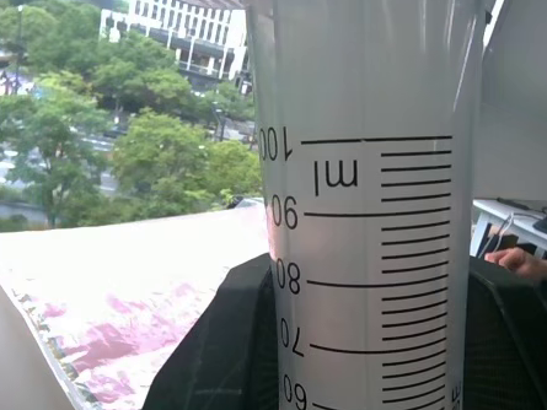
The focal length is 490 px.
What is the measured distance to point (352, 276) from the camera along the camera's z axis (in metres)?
0.07

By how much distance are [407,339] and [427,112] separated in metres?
0.03

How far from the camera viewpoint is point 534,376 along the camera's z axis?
59 mm

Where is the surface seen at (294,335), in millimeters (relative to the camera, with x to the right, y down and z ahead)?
(4, 22, 80)

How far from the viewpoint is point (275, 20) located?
73 millimetres

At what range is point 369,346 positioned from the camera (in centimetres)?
7.3

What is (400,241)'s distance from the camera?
70 mm

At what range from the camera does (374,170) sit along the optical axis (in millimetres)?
69

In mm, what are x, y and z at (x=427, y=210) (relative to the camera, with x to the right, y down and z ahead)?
(23, 1, 70)

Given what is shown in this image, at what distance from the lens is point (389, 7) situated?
0.221 ft

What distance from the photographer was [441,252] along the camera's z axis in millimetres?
72

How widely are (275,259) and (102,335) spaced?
304 mm

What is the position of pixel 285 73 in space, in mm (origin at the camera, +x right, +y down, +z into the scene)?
(2, -19, 72)

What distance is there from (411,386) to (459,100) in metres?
0.04

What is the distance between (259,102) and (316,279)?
29 millimetres

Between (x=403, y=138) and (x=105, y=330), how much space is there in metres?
0.33

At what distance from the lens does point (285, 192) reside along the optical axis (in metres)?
0.07

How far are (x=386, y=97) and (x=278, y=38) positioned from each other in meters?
0.02
